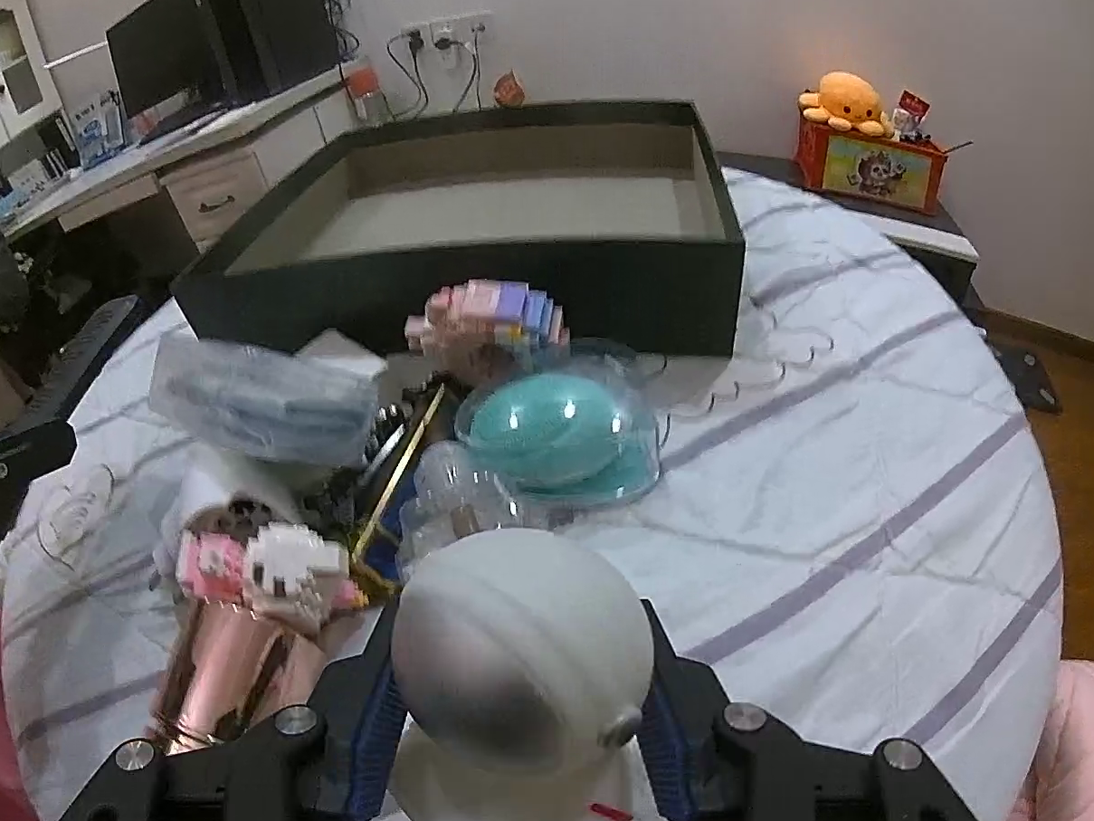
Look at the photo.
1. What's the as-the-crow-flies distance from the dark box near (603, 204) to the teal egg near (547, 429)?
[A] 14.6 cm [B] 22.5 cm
B
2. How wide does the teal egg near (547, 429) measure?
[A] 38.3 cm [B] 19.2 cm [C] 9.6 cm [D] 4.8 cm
D
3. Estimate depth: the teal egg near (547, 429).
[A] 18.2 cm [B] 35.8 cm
A
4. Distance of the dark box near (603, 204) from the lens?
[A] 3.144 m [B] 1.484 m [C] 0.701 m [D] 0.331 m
D
